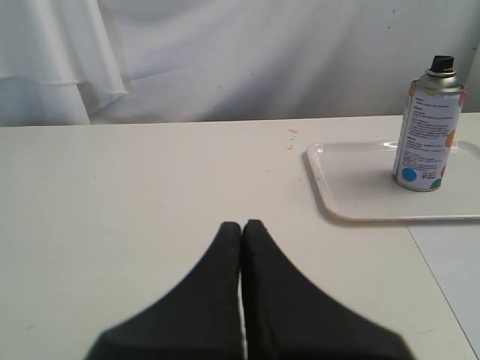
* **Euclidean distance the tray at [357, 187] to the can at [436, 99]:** 14.2 cm
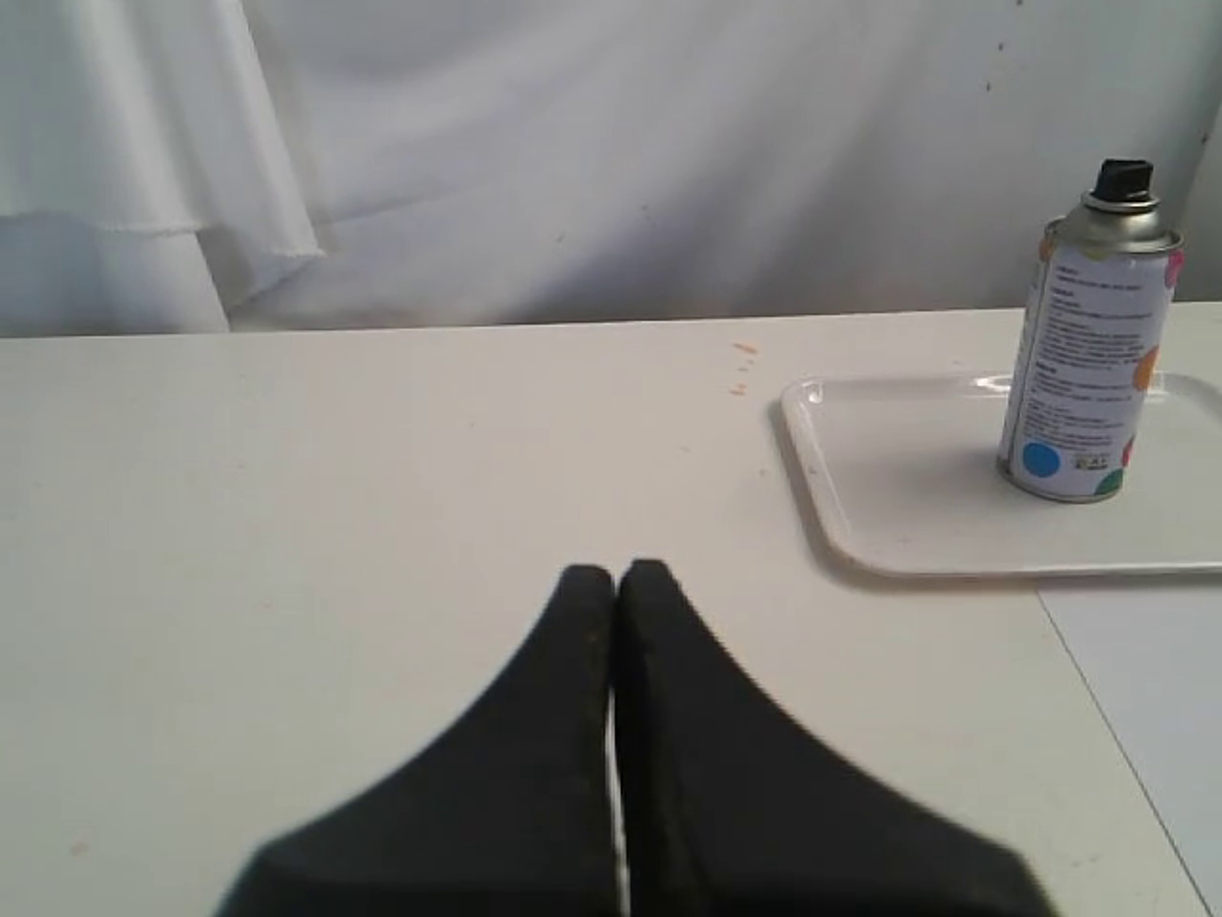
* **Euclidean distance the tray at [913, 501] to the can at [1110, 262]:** 14.3 cm
